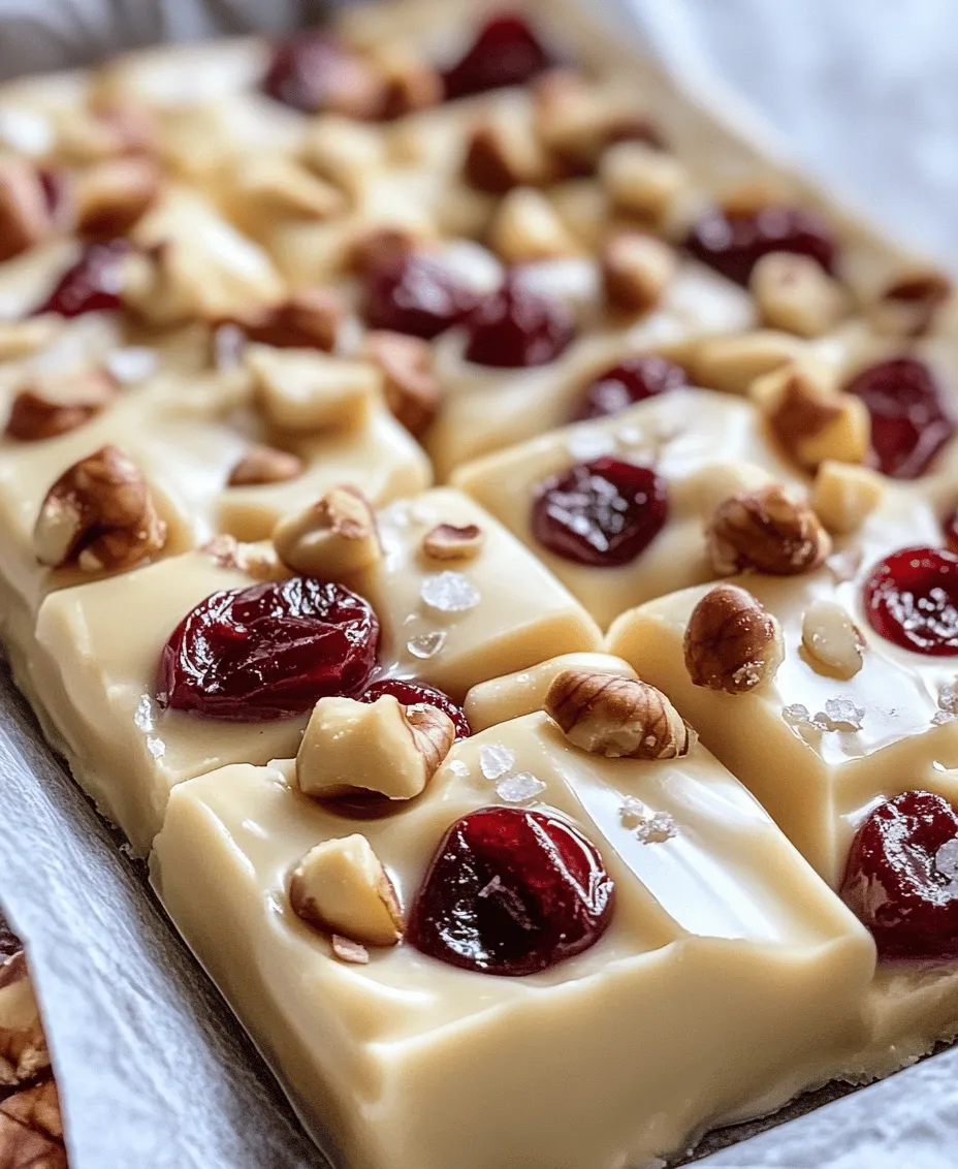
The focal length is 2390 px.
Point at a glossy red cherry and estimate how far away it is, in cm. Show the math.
Pixel: (268, 652)
Edge pixels: (159, 680), (379, 626)
Span in the image = √((379 − 159)² + (680 − 626)²) = 227 px
True span ≈ 1.5 cm
Distance from the camera = focal length × true span / span in the image = 2390 × 1.5 / 227 = 15.8 cm
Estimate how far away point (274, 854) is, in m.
0.148
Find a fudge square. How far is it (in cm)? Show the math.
Pixel: (186, 741)
Edge pixels: (41, 708), (555, 582)
Span in the image = √((555 − 41)² + (708 − 582)²) = 529 px
True span ≈ 3.6 cm
Distance from the camera = focal length × true span / span in the image = 2390 × 3.6 / 529 = 16.3 cm
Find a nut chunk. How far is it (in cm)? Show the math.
Pixel: (373, 749)
Edge pixels: (295, 758), (454, 736)
Span in the image = √((454 − 295)² + (758 − 736)²) = 161 px
True span ≈ 1.0 cm
Distance from the camera = focal length × true span / span in the image = 2390 × 1.0 / 161 = 14.8 cm
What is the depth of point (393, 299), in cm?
20.0
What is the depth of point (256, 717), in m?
0.159
